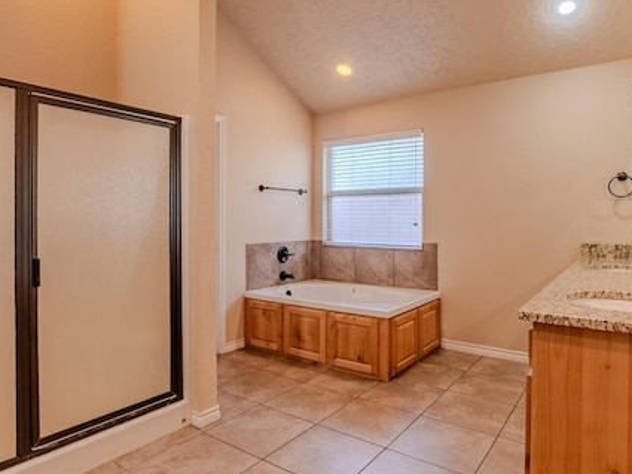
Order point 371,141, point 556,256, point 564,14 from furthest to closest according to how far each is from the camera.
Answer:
point 371,141 → point 556,256 → point 564,14

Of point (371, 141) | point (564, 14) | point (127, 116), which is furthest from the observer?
point (371, 141)

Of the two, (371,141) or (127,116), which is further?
(371,141)

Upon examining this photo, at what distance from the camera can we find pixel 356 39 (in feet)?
11.6

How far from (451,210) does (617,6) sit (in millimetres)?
1906

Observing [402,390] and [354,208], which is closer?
[402,390]

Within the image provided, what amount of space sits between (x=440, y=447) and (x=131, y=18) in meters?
3.34

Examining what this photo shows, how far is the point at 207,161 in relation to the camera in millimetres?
2495

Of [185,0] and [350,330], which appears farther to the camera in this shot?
[350,330]

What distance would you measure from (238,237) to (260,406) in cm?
164

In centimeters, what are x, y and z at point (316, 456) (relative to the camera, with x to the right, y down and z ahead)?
(0, 111, 222)

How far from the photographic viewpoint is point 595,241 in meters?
3.21

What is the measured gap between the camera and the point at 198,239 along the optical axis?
250 centimetres

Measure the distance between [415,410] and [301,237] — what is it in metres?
2.35

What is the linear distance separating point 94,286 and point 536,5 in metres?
3.30

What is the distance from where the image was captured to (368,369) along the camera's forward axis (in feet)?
10.8

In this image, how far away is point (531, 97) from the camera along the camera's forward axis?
135 inches

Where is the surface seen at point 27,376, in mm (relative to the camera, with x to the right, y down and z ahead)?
(-1281, 617, 1971)

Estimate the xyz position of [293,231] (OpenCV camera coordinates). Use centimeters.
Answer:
(-23, -7, 457)

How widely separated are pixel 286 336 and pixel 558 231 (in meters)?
2.43

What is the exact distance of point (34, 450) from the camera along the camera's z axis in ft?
6.49

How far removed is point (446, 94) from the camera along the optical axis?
385 cm

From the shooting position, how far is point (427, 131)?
3.98 meters
